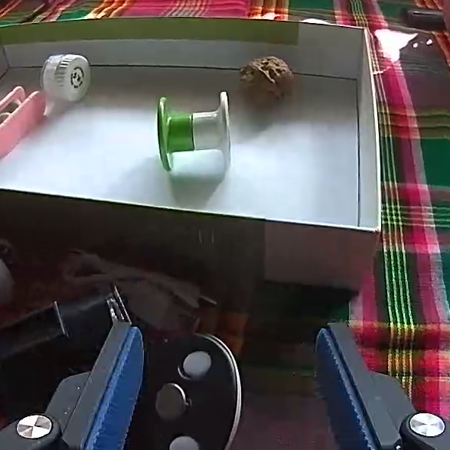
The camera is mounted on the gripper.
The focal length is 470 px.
Q1. The camera defines the axes x right, y down, z forward. What's the position of the pink clip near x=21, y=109 relative to it in centimetres?
A1. (-11.0, -5.8, 23.3)

Q2. Estimate the camera-relative 3D coordinates of the brown walnut-like ball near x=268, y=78. Units: centimetres. Axes: x right, y down, z forward.
A2. (2.2, -6.9, 22.6)

